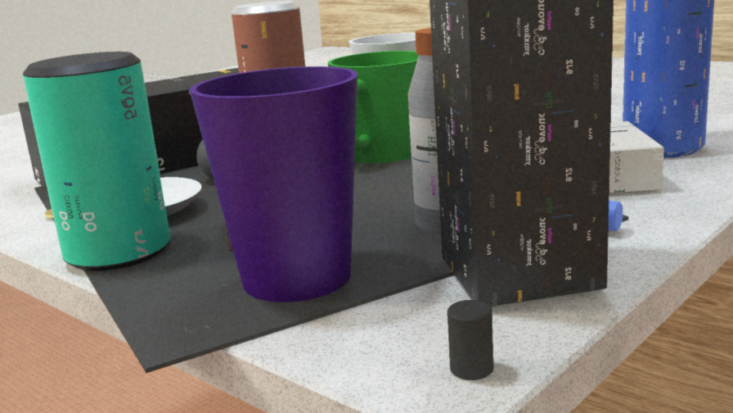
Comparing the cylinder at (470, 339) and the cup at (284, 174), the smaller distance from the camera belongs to the cylinder.
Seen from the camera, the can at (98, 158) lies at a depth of 18 in.
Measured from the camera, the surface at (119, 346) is 72 in away.
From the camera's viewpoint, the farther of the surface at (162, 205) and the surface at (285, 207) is the surface at (162, 205).
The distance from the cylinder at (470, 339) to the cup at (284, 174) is 5 in.
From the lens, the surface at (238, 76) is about 17 in away.
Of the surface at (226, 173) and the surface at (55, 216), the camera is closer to the surface at (226, 173).
